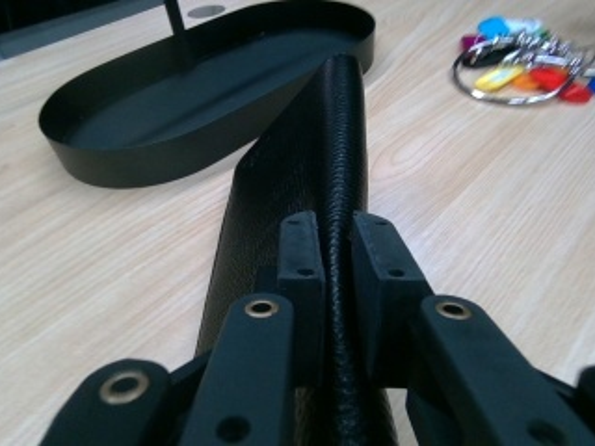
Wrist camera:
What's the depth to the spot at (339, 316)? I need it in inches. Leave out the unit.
3.6
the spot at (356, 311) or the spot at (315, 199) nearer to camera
spot at (356, 311)
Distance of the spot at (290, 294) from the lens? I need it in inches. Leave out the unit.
3.0
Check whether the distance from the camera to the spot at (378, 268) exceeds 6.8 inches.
No.
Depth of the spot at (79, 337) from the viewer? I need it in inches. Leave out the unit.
7.3
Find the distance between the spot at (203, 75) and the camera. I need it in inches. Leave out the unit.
14.9
